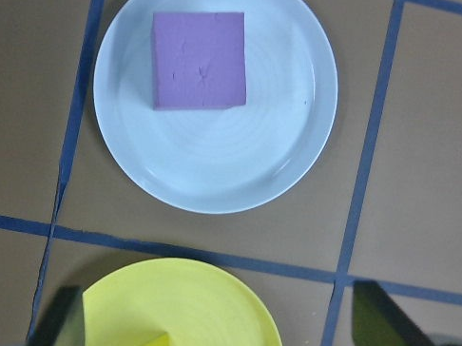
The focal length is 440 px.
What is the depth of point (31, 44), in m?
0.34
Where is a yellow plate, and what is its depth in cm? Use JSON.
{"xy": [199, 297], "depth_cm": 35.5}
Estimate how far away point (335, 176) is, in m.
0.37
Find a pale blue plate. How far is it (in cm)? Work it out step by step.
Position in the image: (294, 145)
Edge pixels: (94, 94), (337, 83)
Size in pixels = sqrt((337 - 94)**2 + (94 - 83)**2) = 243 px
Physical size ~ 19.2 cm
Distance from the camera = focal length * physical size / size in pixels = 440 * 19.2 / 243 = 34.8 cm
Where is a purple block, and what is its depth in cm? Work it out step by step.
Position in the image: (199, 62)
Edge pixels: (199, 12), (199, 108)
Size in pixels = 108 - 12 = 96 px
Physical size ~ 6.3 cm
Distance from the camera = focal length * physical size / size in pixels = 440 * 6.3 / 96 = 28.9 cm
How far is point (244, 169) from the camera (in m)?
0.35
